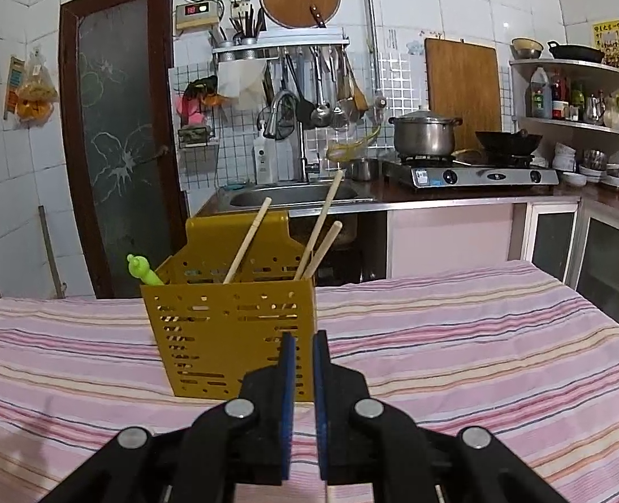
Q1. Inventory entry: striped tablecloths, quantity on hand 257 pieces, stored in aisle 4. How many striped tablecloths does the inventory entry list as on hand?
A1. 257 pieces

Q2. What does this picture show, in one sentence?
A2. It shows a robot gripper in front of a utensil holder on a cloth-covered table in a home kitchen.

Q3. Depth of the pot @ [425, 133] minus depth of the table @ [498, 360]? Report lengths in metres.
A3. 0.86

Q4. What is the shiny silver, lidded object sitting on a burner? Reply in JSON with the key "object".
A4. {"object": "cooking pot"}

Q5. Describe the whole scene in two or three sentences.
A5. A black two-fingered gripper reaches over a table covered with a striped pink cloth, where a mustard-coloured perforated holder contains a few wooden sticks and a bright green item. Behind the table is a tiled kitchen with a sink, hanging utensils, a gas stove with cookware on it, and corner shelves. A dark-framed door with a flower design on its glass stands to the left.

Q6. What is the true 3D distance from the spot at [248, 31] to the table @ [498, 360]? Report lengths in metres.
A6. 1.53

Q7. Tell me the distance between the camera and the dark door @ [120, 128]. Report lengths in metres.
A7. 1.45

